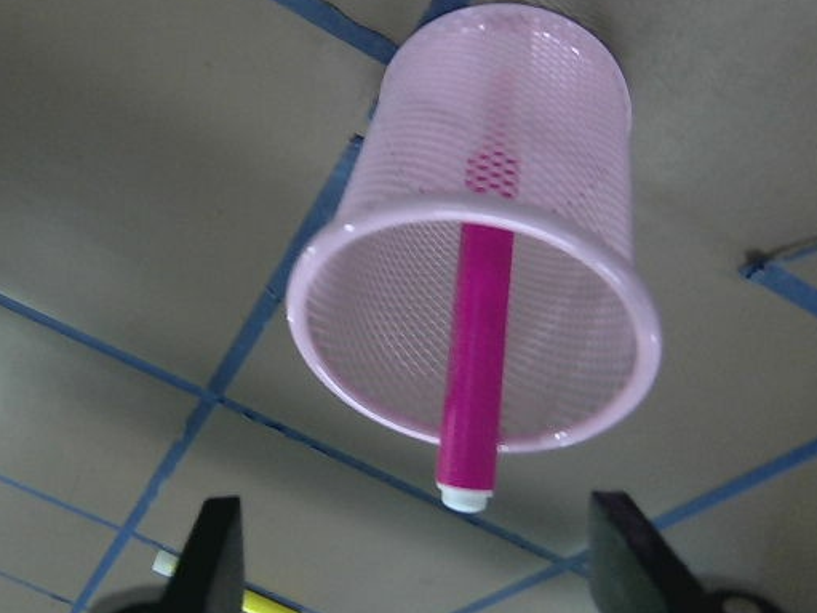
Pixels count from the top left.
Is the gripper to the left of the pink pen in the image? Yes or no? yes
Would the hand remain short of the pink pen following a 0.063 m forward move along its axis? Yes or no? no
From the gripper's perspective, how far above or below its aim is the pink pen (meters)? The pink pen is 0.032 m up.
